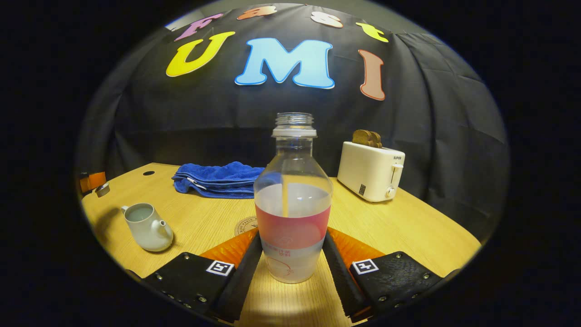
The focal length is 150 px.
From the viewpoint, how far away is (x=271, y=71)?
0.41 m

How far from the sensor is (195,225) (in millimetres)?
201

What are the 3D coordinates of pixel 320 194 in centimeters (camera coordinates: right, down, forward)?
(1.9, 2.0, 9.3)

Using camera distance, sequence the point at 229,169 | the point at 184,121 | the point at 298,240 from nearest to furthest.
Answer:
the point at 298,240 < the point at 229,169 < the point at 184,121

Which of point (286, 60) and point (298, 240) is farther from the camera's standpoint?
point (286, 60)

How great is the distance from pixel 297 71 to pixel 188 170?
1.675 feet

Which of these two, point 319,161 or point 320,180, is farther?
point 319,161

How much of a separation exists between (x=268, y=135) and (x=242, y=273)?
0.46 metres

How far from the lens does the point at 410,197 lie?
34.9 cm

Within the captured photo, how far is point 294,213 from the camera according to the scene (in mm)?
87

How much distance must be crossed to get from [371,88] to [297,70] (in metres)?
0.31

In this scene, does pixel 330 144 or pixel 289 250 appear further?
pixel 330 144

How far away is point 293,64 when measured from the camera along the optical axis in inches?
15.89

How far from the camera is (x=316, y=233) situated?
0.10 meters

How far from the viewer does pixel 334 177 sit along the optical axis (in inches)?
21.37

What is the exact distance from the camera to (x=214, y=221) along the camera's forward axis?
0.22m

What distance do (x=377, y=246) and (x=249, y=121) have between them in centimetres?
51.9

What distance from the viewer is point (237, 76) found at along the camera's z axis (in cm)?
40.6

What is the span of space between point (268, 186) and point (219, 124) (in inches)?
18.70

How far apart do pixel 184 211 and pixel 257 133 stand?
1.166ft

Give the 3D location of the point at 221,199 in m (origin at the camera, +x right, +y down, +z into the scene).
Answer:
(-0.168, 0.086, 0.313)

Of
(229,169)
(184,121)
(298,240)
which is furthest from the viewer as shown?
(184,121)

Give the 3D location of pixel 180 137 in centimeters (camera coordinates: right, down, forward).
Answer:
(-44.5, -13.4, 44.5)
